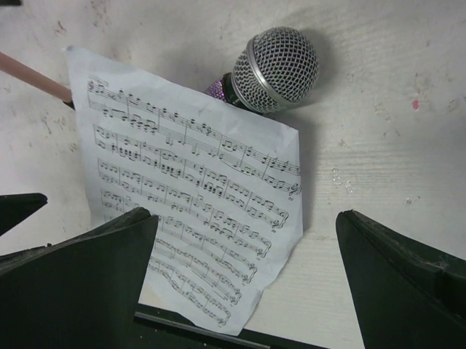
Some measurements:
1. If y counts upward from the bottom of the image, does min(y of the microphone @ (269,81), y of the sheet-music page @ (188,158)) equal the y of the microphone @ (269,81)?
No
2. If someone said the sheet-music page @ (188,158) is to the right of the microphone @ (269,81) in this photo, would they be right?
No
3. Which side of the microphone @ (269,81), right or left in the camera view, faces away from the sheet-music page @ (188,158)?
Right
